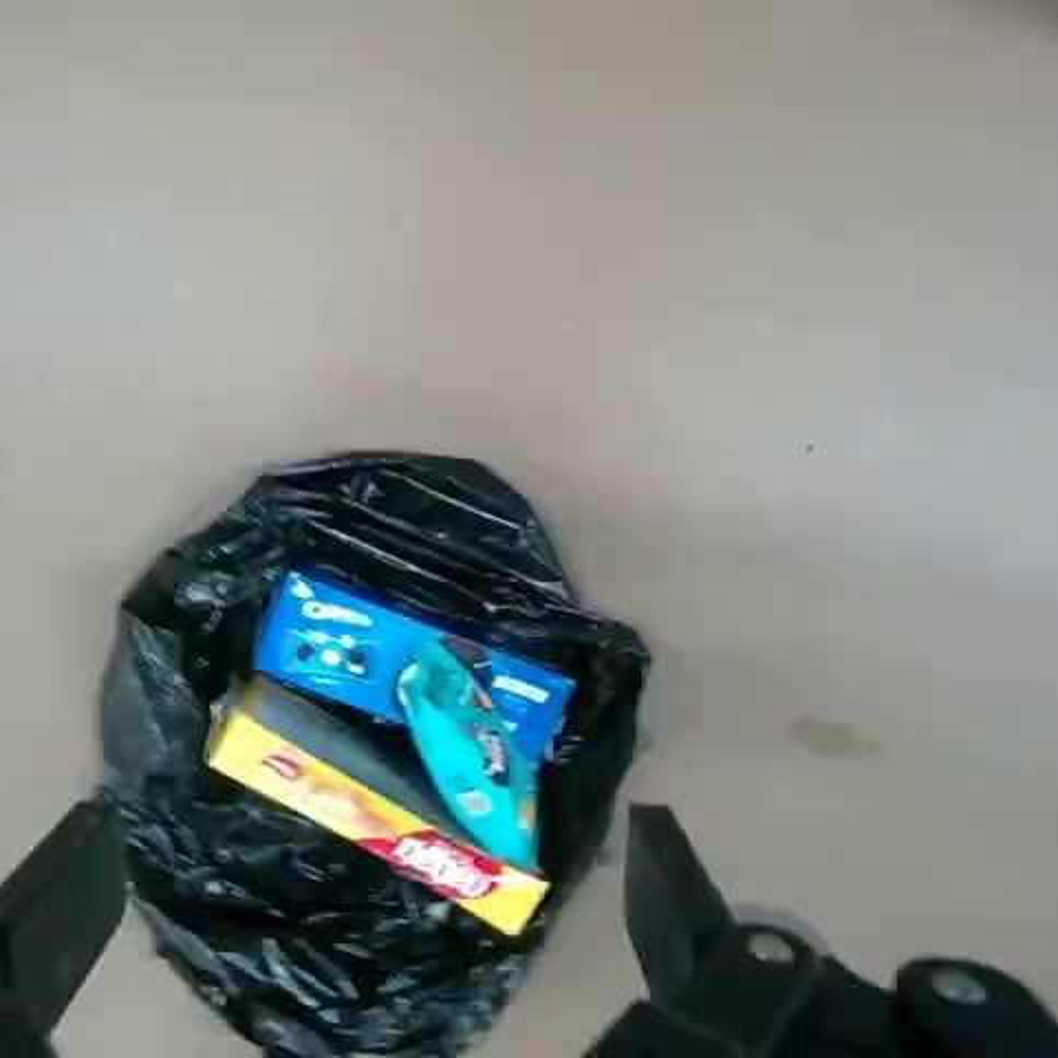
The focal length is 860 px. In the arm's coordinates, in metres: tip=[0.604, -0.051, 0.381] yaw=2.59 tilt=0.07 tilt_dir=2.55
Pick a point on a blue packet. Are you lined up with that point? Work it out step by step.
Blue packet: at (344, 644)
Spot straight below the gripper: (381, 552)
Gap right in the image ≈ -0.022 m
Gap up in the image ≈ -0.051 m
Image right, in the arm's axes = (cos(yaw), sin(yaw)) = (cos(2.59), sin(2.59)) = (-0.852, 0.524)
Image up, in the arm's axes = (-sin(yaw), cos(yaw)) = (-0.524, -0.852)
Move = gap right × image right + gap up × image up = -0.022 × (-0.852, 0.524) + (-0.051) × (-0.524, -0.852) = (0.045, 0.032) m
Goal = tip + move = (0.604, -0.051) + (0.045, 0.032) = (0.649, -0.019) m
Length of the move = √(0.045² + 0.032²) = 0.055 m
Lined up (within 0.02 m)? 0.055 ≥ 0.02, so no
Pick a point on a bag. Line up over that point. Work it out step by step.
Bag: at (190, 662)
Spot straight below the gripper: (381, 552)
Gap right in the image ≈ -0.110 m
Gap up in the image ≈ -0.061 m
Image right, in the arm's axes = (cos(yaw), sin(yaw)) = (cos(2.59), sin(2.59)) = (-0.852, 0.524)
Image up, in the arm's axes = (-sin(yaw), cos(yaw)) = (-0.524, -0.852)
Move = gap right × image right + gap up × image up = -0.110 × (-0.852, 0.524) + (-0.061) × (-0.524, -0.852) = (0.126, -0.006) m
Goal = tip + move = (0.604, -0.051) + (0.126, -0.006) = (0.730, -0.057) m
Length of the move = √(0.126² + (-0.006)²) = 0.126 m
Already lined up (within 0.02 m)? 0.126 ≥ 0.02, so no
